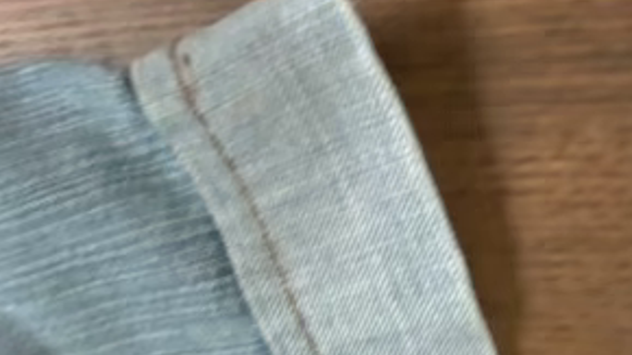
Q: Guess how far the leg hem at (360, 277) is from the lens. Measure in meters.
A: It's 0.116 meters away.
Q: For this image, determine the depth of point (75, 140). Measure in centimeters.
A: I'd estimate 13.4 centimeters.
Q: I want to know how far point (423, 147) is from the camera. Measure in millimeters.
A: Maybe 114 millimeters.
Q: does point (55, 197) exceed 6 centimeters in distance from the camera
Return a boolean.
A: true
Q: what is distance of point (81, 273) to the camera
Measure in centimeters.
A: 13.3 centimeters from the camera.
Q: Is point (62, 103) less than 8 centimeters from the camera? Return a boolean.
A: false
